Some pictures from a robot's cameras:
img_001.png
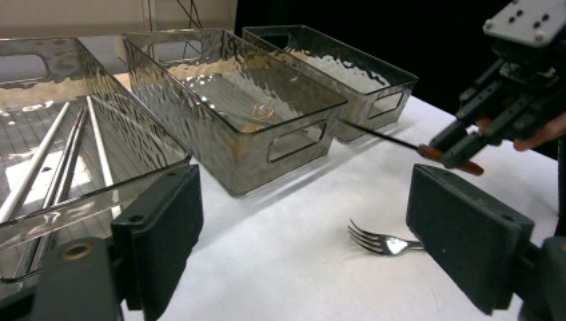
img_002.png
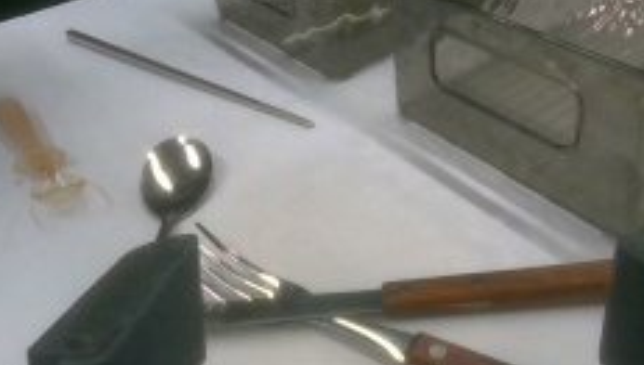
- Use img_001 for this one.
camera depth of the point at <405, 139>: 43.8 cm.
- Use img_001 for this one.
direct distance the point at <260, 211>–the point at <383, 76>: 33.6 cm.
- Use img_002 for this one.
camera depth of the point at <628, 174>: 22.5 cm.
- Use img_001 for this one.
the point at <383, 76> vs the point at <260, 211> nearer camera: The point at <260, 211>.
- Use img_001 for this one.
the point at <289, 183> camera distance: 31.6 cm.
